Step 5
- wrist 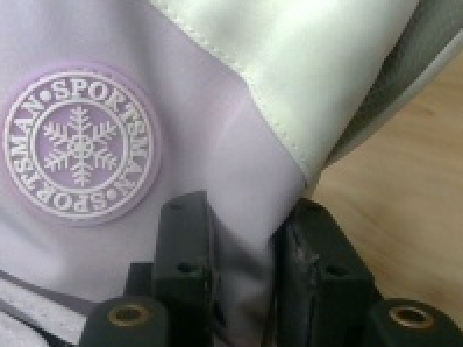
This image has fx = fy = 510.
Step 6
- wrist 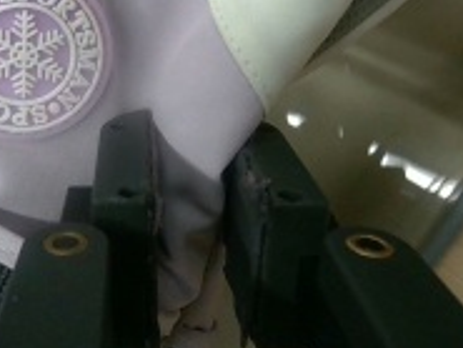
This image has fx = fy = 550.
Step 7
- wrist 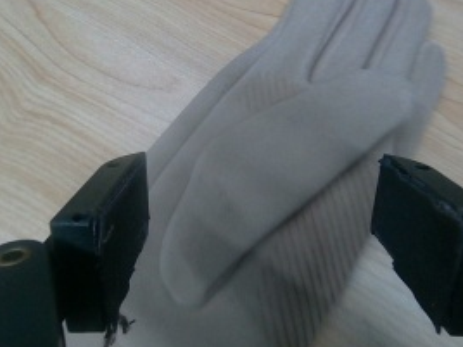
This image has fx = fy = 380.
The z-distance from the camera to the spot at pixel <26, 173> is 0.149 m.
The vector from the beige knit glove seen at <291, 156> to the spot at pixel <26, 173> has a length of 0.106 m.
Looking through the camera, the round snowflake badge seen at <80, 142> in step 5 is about 0.087 m away.
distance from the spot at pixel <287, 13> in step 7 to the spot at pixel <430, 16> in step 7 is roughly 0.066 m
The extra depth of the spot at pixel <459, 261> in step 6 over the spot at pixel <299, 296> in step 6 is 0.133 m.
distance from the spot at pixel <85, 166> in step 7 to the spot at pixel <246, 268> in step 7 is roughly 0.081 m
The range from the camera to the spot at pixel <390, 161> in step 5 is 0.257 m.
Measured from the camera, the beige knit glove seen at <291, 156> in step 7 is 0.118 m away.
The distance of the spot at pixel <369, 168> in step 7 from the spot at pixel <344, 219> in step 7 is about 0.021 m.
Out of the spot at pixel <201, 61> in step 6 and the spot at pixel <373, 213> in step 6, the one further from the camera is the spot at pixel <373, 213> in step 6.
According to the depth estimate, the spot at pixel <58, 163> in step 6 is 0.090 m from the camera.
